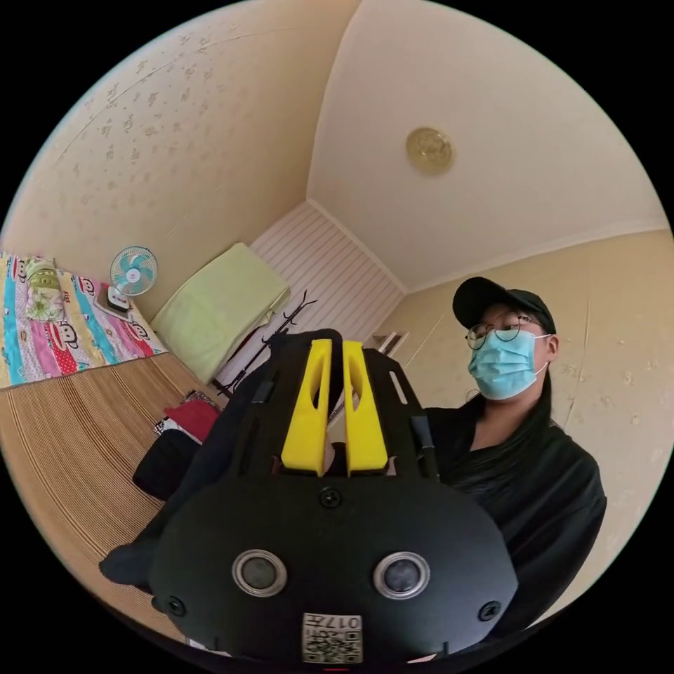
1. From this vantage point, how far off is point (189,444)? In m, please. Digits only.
0.662
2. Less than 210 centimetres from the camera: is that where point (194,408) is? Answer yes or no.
yes
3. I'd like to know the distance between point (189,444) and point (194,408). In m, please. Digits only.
0.304
